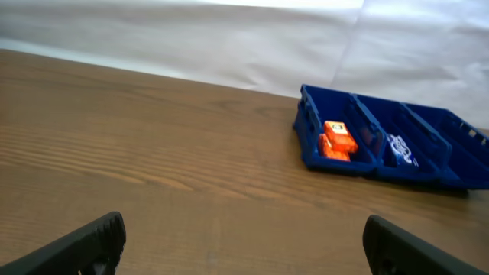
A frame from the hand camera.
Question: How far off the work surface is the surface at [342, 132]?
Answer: Its height is 2.0in.

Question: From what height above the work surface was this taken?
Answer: The camera is at 9.4in.

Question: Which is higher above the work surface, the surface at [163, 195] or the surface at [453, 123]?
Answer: The surface at [453, 123] is higher.

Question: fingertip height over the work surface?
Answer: The drop is 6.2in.

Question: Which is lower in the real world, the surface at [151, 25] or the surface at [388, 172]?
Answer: It's the surface at [388, 172].

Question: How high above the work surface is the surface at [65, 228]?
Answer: Its height is 0.0in.

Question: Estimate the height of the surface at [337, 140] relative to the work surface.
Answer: Its height is 1.8in.

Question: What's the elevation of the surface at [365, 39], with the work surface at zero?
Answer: Its height is 6.4in.

